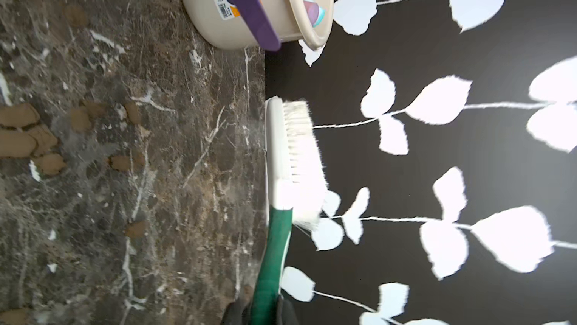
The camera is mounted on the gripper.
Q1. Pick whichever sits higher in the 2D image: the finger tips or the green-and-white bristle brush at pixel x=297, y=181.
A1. The green-and-white bristle brush at pixel x=297, y=181.

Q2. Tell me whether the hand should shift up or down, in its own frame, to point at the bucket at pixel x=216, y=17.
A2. Up.

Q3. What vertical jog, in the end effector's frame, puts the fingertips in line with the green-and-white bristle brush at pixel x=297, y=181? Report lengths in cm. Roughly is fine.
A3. Up: 3 cm.

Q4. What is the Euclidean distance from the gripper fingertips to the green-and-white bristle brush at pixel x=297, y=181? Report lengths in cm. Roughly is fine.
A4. 5 cm.

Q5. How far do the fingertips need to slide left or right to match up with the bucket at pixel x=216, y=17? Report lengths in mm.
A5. Left: 55 mm.

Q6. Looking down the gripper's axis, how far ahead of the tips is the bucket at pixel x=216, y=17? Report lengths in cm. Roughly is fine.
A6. 33 cm.

